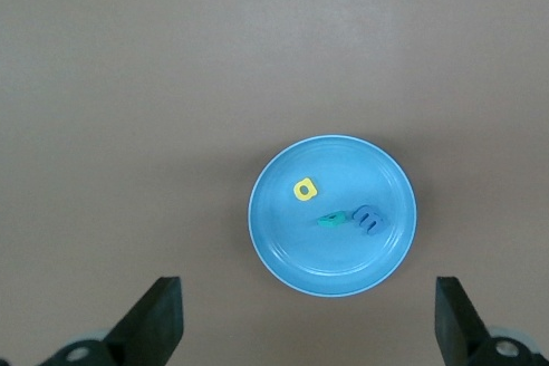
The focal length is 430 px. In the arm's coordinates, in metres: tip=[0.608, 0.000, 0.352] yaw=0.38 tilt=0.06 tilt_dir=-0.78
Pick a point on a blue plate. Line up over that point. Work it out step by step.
Blue plate: at (325, 260)
Where the gripper would land: (321, 136)
Error right in the picture ≈ 0.000 m
Error up in the picture ≈ -0.155 m
Picture right, in the arm's axes = (cos(yaw), sin(yaw)) = (cos(0.38), sin(0.38)) = (0.929, 0.371)
Picture up, in the arm's axes = (-sin(yaw), cos(yaw)) = (-0.371, 0.929)
Move = error right * picture right + error up * picture up = 0.000 * (0.929, 0.371) + (-0.155) * (-0.371, 0.929) = (0.058, -0.144) m
New position = tip + move = (0.608, 0.000) + (0.058, -0.144) = (0.666, -0.144) m
Length of the move = sqrt(0.058^2 + (-0.144)^2) = 0.155 m
Lined up to begin with (within 0.02 m)? 0.155 >= 0.02, so no
